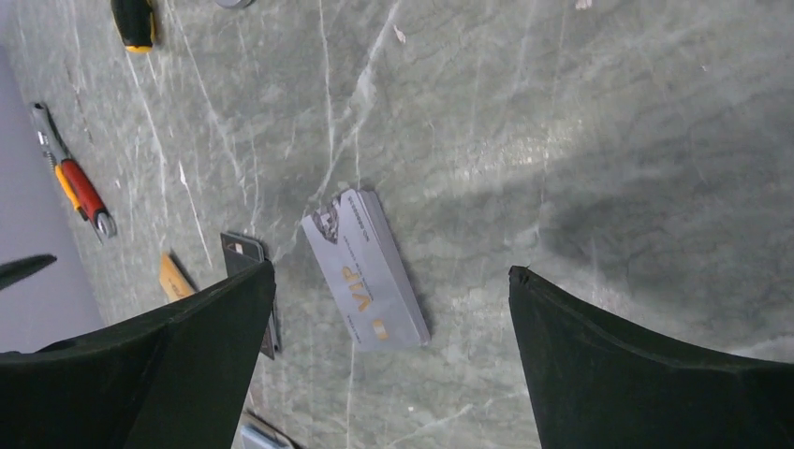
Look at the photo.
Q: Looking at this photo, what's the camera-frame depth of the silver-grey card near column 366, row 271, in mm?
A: 218 millimeters
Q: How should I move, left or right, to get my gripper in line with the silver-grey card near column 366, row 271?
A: Left
